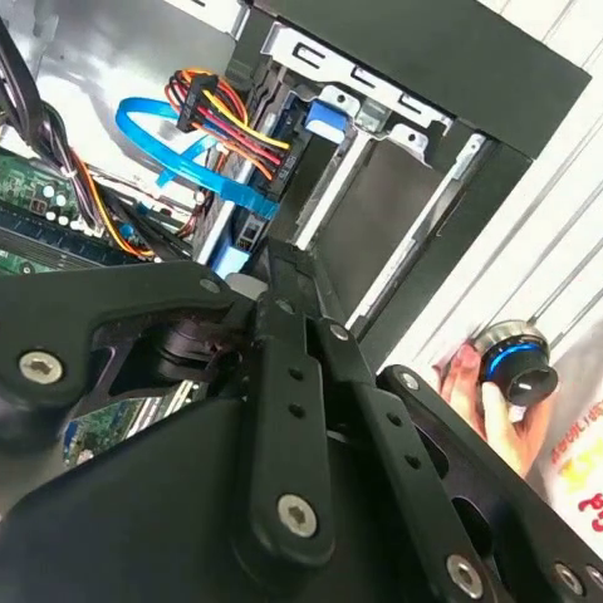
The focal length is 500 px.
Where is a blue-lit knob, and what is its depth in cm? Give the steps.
Pixel: (514, 364)
Edges: (501, 321), (526, 407)
Size in the image = sqrt((526 - 501)**2 + (407 - 321)**2) = 90 px
True size ~ 7.9 cm
Depth = focal length * true size / size in the image = 500 * 7.9 / 90 = 43.9 cm
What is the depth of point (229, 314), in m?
0.119
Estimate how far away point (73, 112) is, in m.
0.347
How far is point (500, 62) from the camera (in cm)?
18.6
